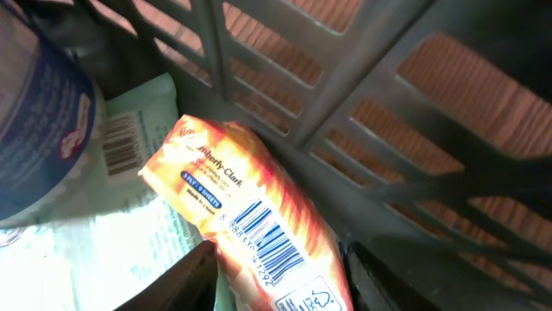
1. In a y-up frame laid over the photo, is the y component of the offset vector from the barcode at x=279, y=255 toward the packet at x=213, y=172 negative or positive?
positive
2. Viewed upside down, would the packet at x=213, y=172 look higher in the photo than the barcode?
no
